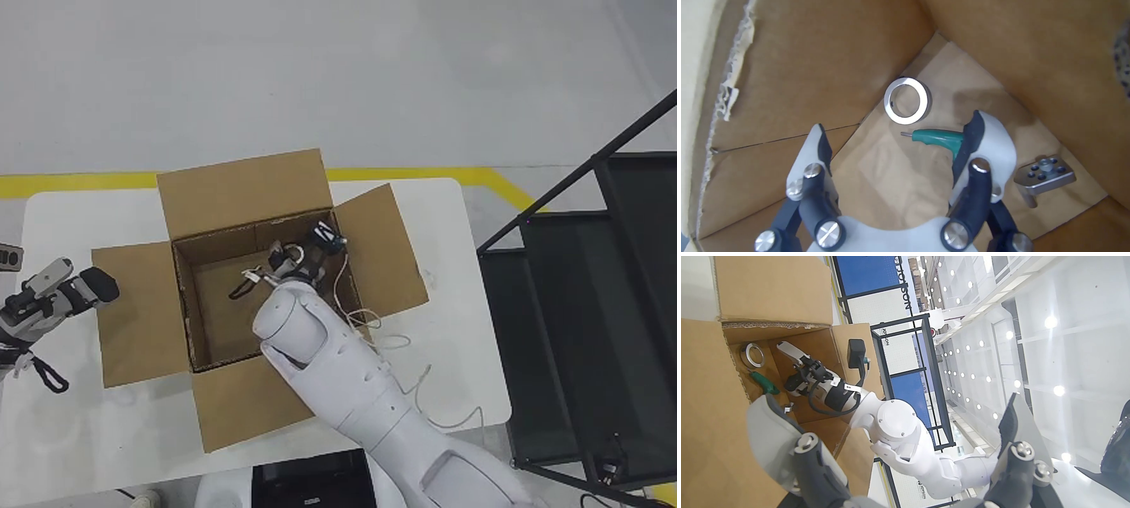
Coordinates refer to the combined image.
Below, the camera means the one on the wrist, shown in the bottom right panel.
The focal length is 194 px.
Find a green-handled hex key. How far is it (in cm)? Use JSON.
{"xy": [764, 382], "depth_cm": 38.7}
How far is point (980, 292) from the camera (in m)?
5.003
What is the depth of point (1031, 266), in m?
3.640
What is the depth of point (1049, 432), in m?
4.594
